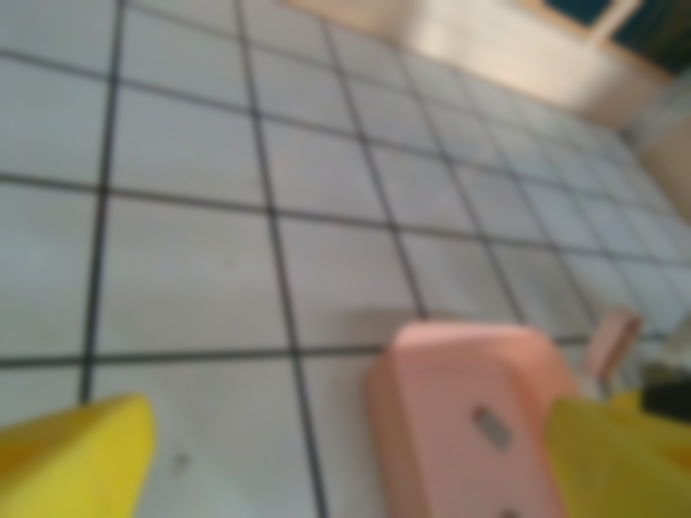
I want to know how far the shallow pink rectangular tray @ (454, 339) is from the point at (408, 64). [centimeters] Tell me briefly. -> Around 39.6 centimeters.
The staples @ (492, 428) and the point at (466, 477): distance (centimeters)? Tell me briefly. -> Roughly 3.7 centimeters in a straight line.
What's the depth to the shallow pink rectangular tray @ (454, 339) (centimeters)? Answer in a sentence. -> It's roughly 25.3 centimeters from the lens.
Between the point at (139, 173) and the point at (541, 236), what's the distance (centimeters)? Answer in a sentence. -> My estimate is 37.0 centimeters.
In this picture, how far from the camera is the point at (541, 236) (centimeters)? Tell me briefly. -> 43.2 centimeters from the camera.
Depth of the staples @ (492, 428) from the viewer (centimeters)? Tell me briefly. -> About 26.2 centimeters.
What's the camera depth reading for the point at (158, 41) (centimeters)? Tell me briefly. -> Maybe 33.3 centimeters.
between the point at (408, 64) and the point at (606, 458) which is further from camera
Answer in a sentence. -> The point at (408, 64) lies farther out.
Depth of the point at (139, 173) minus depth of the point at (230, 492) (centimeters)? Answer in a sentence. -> It's 7.1 centimeters farther away.
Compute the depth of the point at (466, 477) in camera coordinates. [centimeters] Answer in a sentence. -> It's 24.0 centimeters away.
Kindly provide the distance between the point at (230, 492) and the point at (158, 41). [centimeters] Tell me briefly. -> 32.6 centimeters or so.
